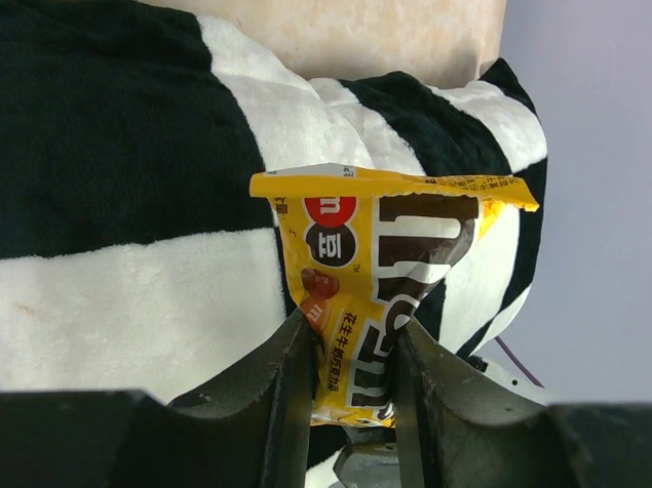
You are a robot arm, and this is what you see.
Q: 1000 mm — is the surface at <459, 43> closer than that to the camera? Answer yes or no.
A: yes
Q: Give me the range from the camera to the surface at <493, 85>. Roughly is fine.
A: The surface at <493, 85> lies at roughly 558 mm from the camera.
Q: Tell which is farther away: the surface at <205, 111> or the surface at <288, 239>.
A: Between the surface at <288, 239> and the surface at <205, 111>, the one that lies farther from the camera is the surface at <205, 111>.
